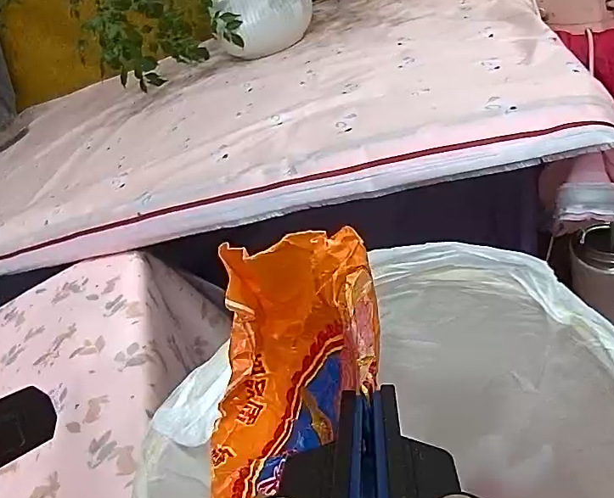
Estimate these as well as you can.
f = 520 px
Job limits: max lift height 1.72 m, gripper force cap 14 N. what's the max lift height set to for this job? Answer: Max lift height is 1.72 m.
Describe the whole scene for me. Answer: The gripper has a crumpled orange and blue wrapper in its jaws, above a bin with a white plastic liner. Behind it is a surface covered in a pale pink cloth with a dark red stripe near the edge, with a white pot and a leafy green plant on top. Another pink cloth with a leaf-like print hangs at the left.
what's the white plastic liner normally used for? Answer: It holds the rubbish and keeps the bin clean.
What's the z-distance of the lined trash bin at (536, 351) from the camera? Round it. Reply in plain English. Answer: It's about 10in away.
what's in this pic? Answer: A black gripper is holding a crumpled orange wrapper over a bin lined with a white plastic bag, next to a table with a pink cloth.
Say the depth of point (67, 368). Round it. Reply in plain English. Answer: Estimated at 15in.
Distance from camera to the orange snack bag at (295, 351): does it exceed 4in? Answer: yes
